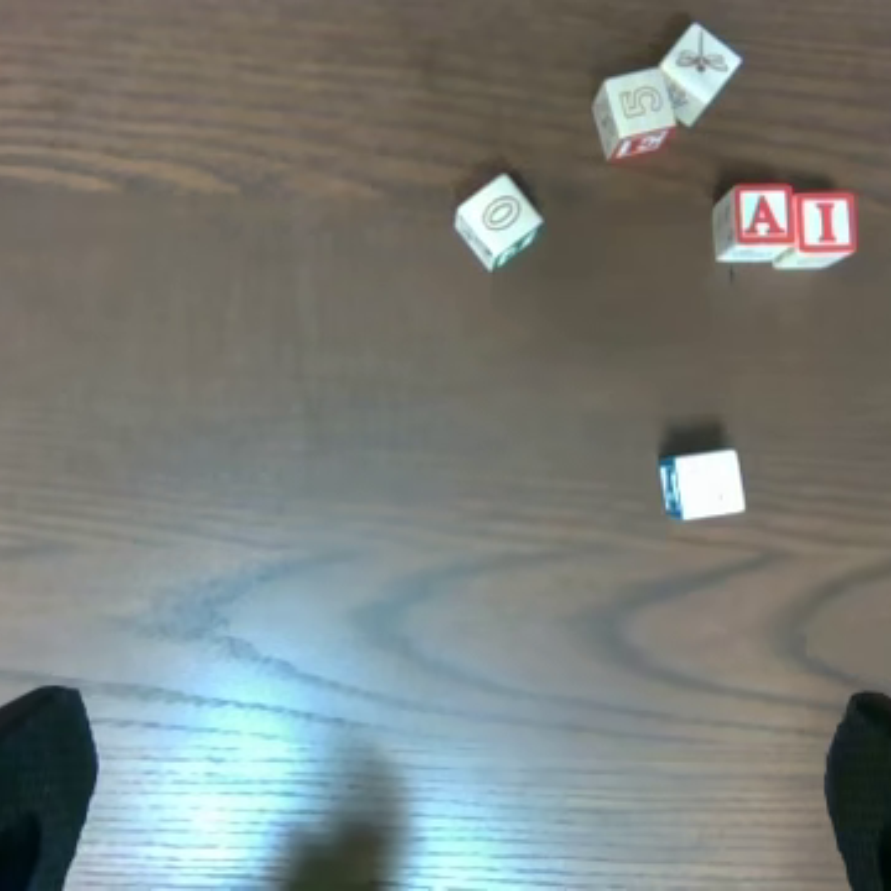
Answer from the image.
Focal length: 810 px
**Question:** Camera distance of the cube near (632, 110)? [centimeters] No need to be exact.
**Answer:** The cube near (632, 110) sits about 39 cm away.

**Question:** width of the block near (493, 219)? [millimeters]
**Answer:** Approximately 35 mm.

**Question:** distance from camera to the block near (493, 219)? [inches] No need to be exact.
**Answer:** 15 in.

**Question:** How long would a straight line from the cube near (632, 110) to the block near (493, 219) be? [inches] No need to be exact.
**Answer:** About 3 in, straight-line.

